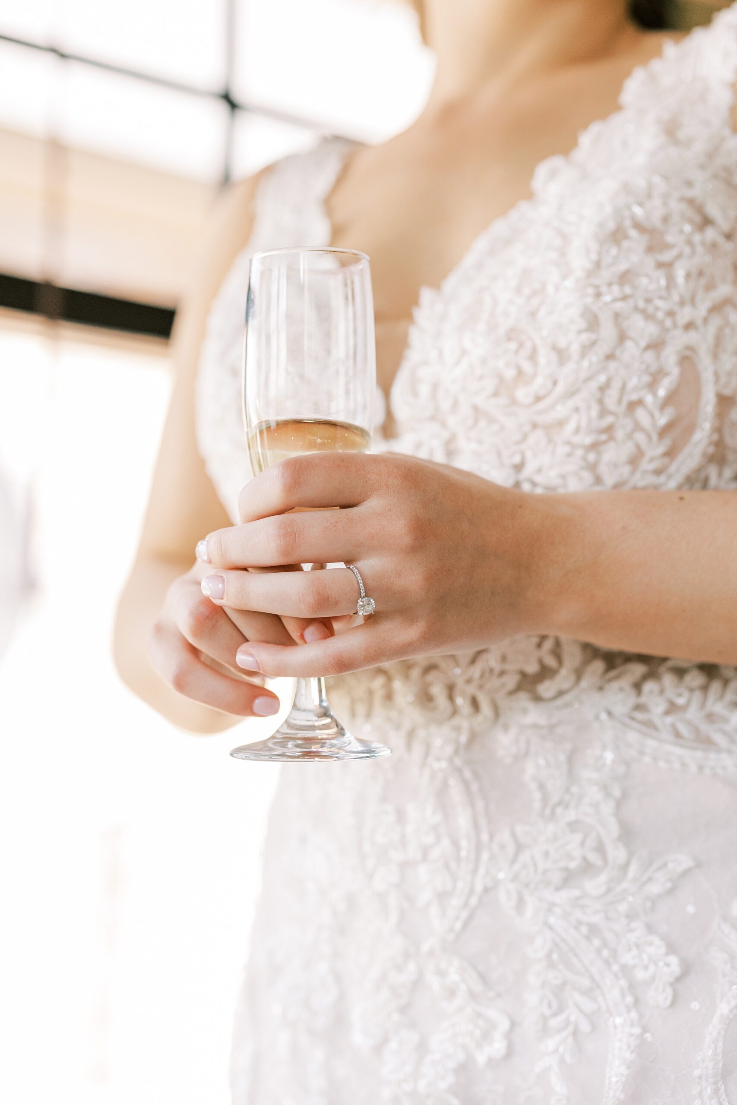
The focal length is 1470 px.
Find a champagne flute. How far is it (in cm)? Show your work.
Position in the image: (311, 417)
Edge pixels: (306, 249), (311, 757)
Size in pixels = √((311 - 306)² + (757 - 249)²) = 508 px
Actual size ≈ 19.5 cm
Depth = focal length · actual size / size in pixels = 1470 · 19.5 / 508 = 56.4 cm
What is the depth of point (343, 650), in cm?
53.5
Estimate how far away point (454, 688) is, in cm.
68.0
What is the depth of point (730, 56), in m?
0.680
